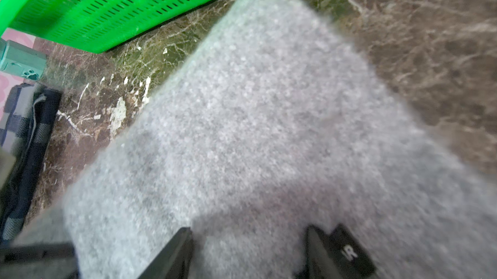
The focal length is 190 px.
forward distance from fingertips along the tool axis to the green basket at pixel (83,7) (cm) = 13.7
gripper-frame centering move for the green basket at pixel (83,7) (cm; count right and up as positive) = (-15.1, 10.8)
